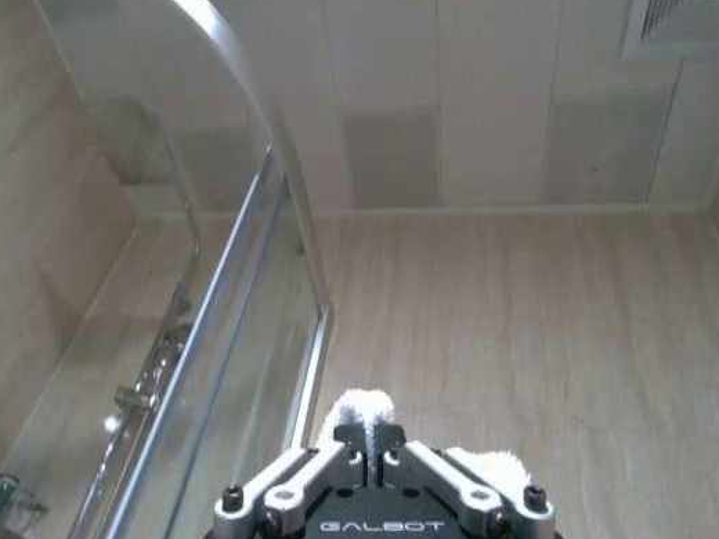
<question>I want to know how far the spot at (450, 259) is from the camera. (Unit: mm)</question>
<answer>1388 mm</answer>
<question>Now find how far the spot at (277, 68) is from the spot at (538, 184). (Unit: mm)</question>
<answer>828 mm</answer>
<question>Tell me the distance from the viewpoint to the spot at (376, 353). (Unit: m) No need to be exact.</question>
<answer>1.23 m</answer>
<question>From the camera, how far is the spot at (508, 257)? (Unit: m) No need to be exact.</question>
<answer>1.36 m</answer>
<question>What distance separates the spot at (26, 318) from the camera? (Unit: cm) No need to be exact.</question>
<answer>127 cm</answer>
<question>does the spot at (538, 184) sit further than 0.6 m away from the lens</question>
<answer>yes</answer>
